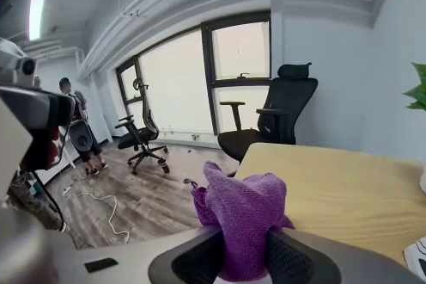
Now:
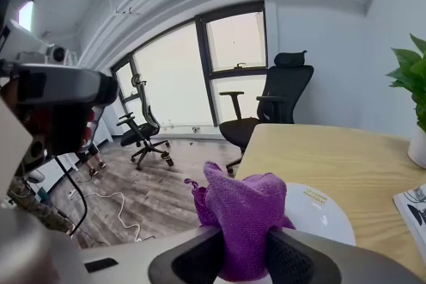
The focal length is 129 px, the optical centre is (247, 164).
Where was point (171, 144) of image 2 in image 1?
[169, 150]
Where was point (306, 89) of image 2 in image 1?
[309, 104]
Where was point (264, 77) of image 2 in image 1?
[266, 88]
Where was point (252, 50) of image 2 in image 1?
[256, 60]
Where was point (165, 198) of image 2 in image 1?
[157, 206]
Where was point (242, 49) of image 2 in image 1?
[246, 59]
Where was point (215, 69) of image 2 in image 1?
[218, 77]
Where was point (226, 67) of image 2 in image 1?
[229, 76]
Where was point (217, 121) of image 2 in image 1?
[217, 131]
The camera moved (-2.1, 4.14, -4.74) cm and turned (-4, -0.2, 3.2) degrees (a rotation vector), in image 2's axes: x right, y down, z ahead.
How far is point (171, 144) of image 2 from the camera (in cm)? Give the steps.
Match in image 1: (169, 150)
Lens distortion: too large to triangulate
Estimated depth ≈ 201.7 cm
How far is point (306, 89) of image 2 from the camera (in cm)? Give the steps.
Match in image 1: (309, 104)
Lens distortion: too large to triangulate
Estimated depth ≈ 127.2 cm
